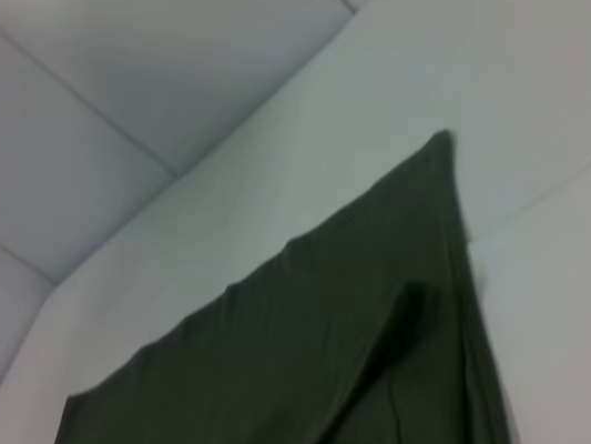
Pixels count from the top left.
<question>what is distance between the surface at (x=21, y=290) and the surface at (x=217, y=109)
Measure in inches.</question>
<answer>roughly 21.0 inches</answer>
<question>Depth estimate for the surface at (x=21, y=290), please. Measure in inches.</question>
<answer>Approximately 48.5 inches.</answer>
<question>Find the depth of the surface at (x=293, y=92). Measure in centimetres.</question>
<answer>It's roughly 90.9 centimetres from the lens.</answer>
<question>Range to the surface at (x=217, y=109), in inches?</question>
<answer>I'd say 39.6 inches.</answer>
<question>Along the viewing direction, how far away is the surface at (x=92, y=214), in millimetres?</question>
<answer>Close to 1160 millimetres.</answer>
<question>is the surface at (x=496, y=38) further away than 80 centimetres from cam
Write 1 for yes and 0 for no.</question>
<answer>0</answer>
